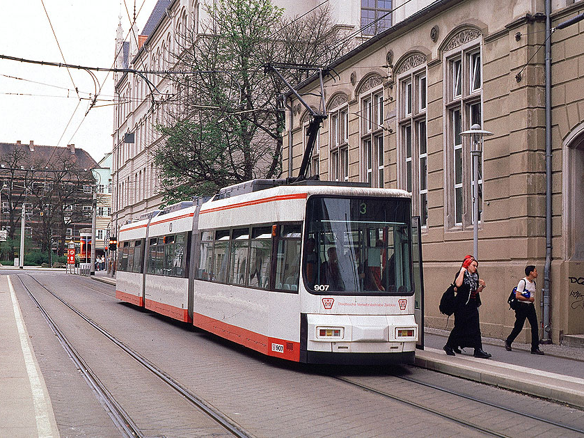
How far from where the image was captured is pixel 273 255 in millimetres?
13093

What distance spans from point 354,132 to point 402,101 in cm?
315

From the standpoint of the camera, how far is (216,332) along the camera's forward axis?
16.0 metres

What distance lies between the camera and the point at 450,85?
19.5m

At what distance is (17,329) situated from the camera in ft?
61.5

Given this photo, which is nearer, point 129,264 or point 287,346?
point 287,346

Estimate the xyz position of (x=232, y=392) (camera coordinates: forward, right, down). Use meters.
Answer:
(10.28, -0.76, 2.21)

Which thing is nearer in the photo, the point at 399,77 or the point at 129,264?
the point at 399,77

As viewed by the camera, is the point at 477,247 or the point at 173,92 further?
the point at 173,92

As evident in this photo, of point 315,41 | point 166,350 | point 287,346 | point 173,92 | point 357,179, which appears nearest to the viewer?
point 287,346

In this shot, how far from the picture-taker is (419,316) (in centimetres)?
1306

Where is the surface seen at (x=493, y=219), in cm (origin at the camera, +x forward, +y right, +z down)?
(1728, 431, 0)

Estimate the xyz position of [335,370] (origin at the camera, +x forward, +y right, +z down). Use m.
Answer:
(12.88, 0.69, 2.41)

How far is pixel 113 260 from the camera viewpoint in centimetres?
6413

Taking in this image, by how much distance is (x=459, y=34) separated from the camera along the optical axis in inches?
752

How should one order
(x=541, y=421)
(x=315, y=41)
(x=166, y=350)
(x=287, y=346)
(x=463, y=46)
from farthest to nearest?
(x=315, y=41)
(x=463, y=46)
(x=166, y=350)
(x=287, y=346)
(x=541, y=421)

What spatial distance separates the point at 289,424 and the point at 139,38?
2736 inches

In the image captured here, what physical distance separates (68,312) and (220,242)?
10665mm

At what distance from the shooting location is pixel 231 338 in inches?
590

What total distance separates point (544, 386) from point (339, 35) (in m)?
32.1

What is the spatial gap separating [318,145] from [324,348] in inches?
672

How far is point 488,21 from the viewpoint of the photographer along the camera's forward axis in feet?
58.1

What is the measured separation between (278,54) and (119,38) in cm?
4881
